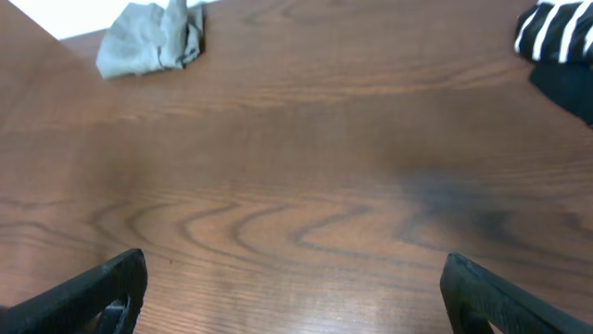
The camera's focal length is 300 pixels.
axial distance tip to the striped cloth at <554, 26>: 311mm
gripper-frame up/down to the striped cloth at <554, 26>: Up by 74mm
the striped cloth at <554, 26> left or right of hand: Right
